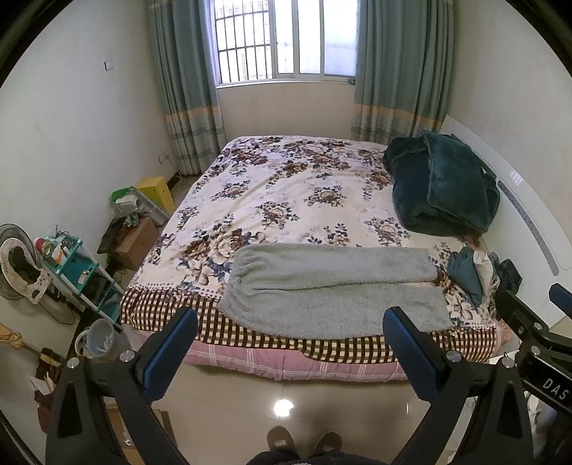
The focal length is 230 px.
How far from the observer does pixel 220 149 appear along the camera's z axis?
2.234 metres

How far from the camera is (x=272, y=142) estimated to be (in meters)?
1.801

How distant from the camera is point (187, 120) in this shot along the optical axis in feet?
6.528

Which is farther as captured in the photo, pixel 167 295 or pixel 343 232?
pixel 343 232

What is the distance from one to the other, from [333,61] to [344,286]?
199.2 centimetres

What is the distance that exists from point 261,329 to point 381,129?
1.966 m

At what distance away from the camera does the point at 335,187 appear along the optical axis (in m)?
1.307

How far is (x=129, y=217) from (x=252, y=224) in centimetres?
115.9

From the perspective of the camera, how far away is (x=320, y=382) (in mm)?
946

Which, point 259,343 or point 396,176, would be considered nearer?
point 259,343

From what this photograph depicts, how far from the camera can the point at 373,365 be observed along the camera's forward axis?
63.0 centimetres

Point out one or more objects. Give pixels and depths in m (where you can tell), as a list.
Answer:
- dark green folded blanket [441,183]: 0.891 m
- floral bedspread [287,197]: 1.243 m
- teal shelf [78,268]

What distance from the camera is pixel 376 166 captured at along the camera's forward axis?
1484 mm

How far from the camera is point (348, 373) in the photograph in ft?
2.116

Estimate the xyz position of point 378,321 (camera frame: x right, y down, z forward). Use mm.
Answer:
(328, 311, 703)

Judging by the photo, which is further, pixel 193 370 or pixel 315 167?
pixel 315 167

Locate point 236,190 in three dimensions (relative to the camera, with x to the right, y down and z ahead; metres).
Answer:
(-0.295, -0.254, 1.315)

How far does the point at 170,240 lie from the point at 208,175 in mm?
613
